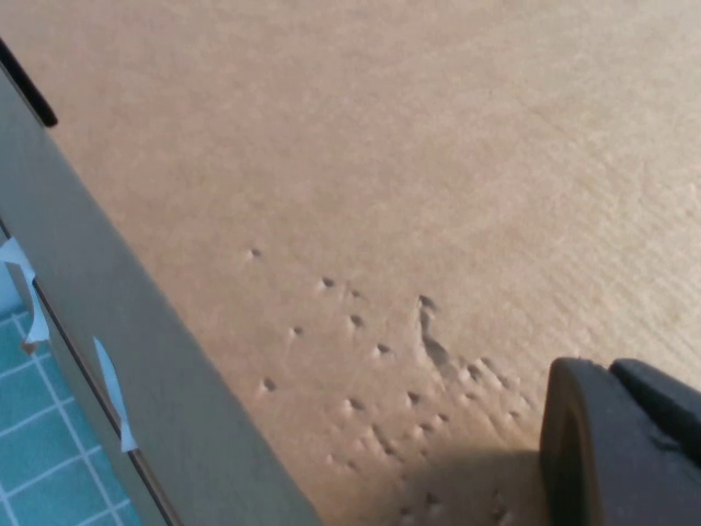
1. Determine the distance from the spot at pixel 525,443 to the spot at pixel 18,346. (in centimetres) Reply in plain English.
Straight line: 41.4 centimetres.
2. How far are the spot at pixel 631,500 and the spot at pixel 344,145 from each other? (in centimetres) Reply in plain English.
Approximately 10.3 centimetres.
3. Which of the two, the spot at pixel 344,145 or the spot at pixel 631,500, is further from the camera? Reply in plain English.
I'd go with the spot at pixel 344,145.
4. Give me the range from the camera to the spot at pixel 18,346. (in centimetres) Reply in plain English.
About 44.7 centimetres from the camera.
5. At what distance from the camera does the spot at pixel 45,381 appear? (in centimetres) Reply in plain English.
Around 43.5 centimetres.
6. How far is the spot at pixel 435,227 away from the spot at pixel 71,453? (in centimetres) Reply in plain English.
Roughly 34.4 centimetres.
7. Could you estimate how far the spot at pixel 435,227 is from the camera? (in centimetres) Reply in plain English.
About 14.4 centimetres.
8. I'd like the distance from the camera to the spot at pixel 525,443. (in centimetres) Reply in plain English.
Estimated at 11.7 centimetres.
